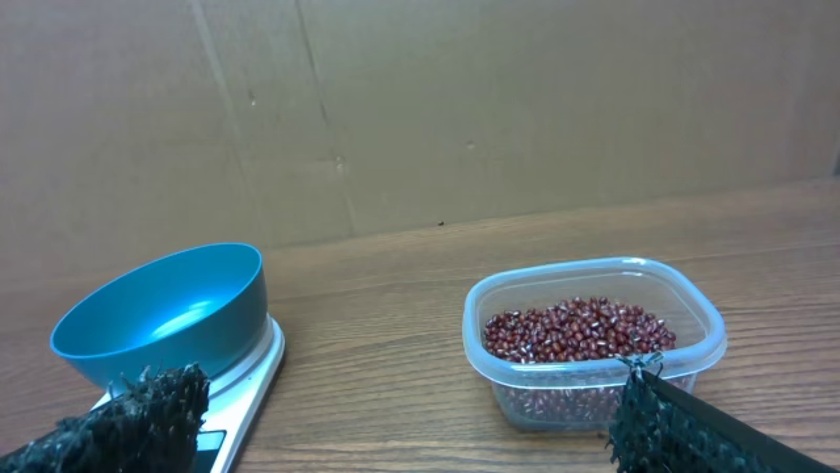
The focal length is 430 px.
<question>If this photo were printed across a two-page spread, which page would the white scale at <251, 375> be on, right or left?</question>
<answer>left</answer>
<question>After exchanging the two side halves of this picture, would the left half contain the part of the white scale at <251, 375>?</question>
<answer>no</answer>
